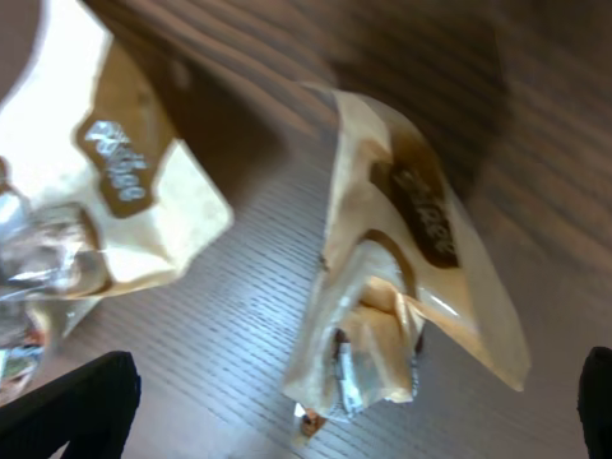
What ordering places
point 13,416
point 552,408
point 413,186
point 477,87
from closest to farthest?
point 13,416 → point 413,186 → point 477,87 → point 552,408

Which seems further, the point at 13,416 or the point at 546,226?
the point at 546,226

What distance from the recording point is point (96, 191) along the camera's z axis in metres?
0.217

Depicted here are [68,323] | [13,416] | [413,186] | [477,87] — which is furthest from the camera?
[68,323]

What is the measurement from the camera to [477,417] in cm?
23.4

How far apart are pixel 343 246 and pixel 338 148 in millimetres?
77

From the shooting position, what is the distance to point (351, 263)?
5.86 inches

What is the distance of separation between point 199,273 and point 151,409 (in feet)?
0.321

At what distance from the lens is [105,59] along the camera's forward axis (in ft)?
0.689

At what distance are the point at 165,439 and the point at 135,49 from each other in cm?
23.4

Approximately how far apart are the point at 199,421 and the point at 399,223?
200 millimetres

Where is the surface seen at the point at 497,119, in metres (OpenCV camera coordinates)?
(0.098, -0.056, 0.204)

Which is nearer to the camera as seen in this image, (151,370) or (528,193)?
(528,193)

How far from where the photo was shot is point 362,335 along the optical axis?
18.3 cm

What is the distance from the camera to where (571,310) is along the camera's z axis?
0.214 m

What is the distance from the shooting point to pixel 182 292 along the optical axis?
248 mm

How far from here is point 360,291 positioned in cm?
15.1

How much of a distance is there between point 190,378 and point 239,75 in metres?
0.179

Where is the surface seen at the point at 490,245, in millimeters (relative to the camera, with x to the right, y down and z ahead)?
(99, 9, 216)

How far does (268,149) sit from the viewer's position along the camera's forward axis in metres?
0.225

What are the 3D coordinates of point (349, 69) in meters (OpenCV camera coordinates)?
(0.023, -0.082, 0.211)

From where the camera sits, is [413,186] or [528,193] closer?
[413,186]

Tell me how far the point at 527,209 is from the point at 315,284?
0.120 meters
